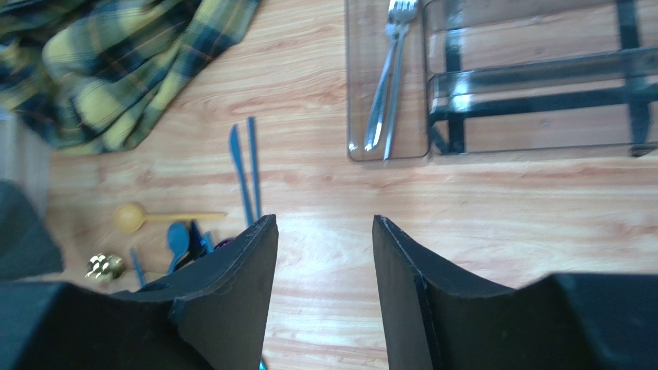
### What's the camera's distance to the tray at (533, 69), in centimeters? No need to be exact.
35 cm or so.

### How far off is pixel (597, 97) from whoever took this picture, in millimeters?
Around 325 mm.

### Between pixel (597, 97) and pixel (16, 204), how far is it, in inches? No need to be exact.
Looks like 29 in.

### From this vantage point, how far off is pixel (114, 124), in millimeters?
It's about 477 mm away.

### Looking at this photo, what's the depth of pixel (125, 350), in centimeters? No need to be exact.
Looks like 4 cm.

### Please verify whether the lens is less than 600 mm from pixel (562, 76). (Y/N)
Y

